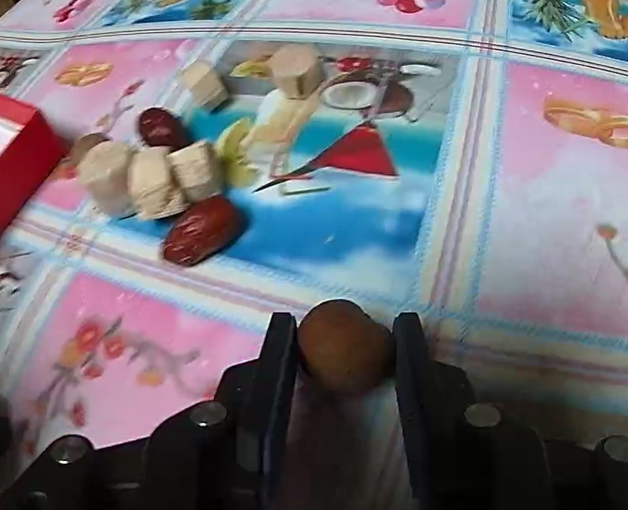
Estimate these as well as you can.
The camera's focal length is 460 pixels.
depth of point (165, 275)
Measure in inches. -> Depth: 6.3 inches.
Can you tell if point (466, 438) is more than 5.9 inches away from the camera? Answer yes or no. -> no
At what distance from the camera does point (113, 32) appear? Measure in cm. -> Close to 27.2 centimeters.
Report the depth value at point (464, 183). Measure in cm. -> Its depth is about 15.8 centimeters.
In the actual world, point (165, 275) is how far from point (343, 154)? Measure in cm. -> Just about 8.1 centimeters.
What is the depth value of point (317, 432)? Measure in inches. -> Estimated at 4.8 inches.
